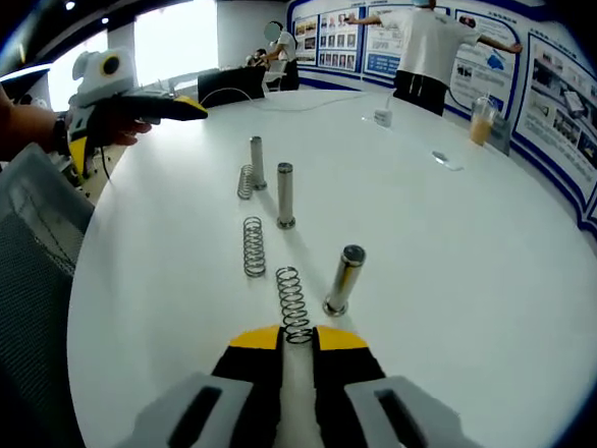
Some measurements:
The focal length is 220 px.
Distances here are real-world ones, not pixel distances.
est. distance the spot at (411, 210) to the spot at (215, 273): 20.6 cm
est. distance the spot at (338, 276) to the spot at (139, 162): 40.2 cm
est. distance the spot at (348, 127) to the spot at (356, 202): 26.5 cm
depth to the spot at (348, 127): 41.1 cm
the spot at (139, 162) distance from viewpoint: 30.7 cm
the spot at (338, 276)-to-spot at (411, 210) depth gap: 11.1 cm
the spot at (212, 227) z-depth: 18.8 cm
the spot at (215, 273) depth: 15.2 cm
